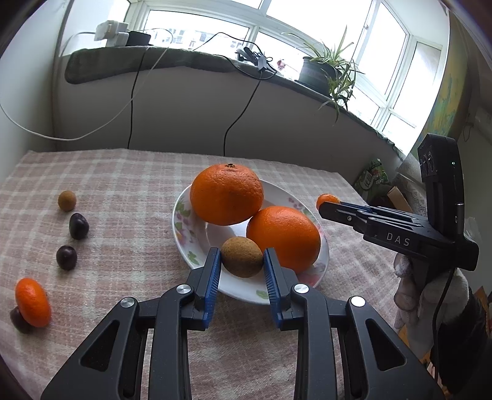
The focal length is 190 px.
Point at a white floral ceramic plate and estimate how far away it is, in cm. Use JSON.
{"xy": [184, 227], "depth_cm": 17.3}
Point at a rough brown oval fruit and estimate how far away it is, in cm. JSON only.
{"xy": [242, 257], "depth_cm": 11.1}
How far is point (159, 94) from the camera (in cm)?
33.3
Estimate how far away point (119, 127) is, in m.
0.34
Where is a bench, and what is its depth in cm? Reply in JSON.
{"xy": [123, 184], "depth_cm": 22.1}
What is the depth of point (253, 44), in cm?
38.2
